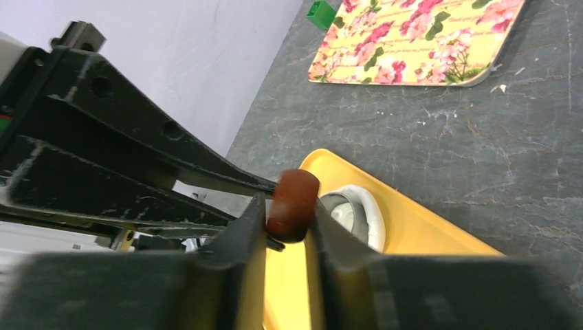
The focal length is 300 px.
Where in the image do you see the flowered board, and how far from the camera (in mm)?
(412,41), 355 mm

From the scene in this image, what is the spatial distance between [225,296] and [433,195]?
255mm

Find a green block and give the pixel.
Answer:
(320, 12)

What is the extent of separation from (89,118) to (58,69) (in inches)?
0.74

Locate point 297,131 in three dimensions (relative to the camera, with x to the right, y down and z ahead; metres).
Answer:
(0.012, -0.056, 0.489)

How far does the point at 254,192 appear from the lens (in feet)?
0.507

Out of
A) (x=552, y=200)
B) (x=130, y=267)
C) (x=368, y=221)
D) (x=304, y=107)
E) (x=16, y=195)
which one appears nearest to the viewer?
(x=130, y=267)

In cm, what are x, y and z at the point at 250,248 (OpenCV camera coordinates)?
(-1.2, 2.4, 8.8)

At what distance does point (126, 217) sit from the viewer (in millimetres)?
118

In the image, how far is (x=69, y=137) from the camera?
0.350 feet

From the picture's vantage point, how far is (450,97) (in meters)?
0.293

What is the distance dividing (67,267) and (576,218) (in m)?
0.262

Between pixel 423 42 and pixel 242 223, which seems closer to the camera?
pixel 242 223

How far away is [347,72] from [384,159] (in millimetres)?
173

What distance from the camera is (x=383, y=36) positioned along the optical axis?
40.0 cm

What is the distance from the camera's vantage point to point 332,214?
33.6cm

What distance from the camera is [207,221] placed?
13.9 cm

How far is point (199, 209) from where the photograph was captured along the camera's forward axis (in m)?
0.137

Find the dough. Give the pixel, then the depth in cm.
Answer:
(375,218), 28.3 cm

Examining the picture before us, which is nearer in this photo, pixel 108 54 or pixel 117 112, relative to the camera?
pixel 117 112
